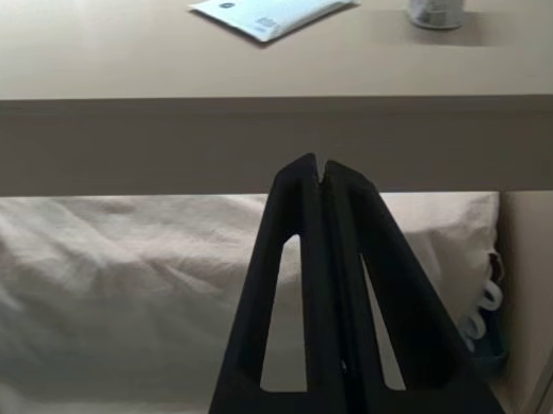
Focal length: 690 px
Compute the depth of the surface at [161, 39] in camera coordinates.
I'd estimate 0.588 meters.
Tell me: the surface at [194, 362] or the surface at [42, 154], which is nearer the camera?
The surface at [42, 154] is closer.
How far from the camera would you say the surface at [166, 186] is?
It's about 0.576 meters away.
What's the range from the camera to the surface at [176, 402]?
Maybe 0.874 meters.
Tell me if the surface at [287, 92] is farther away than the surface at [45, 378]. Reply YES or NO.
NO.
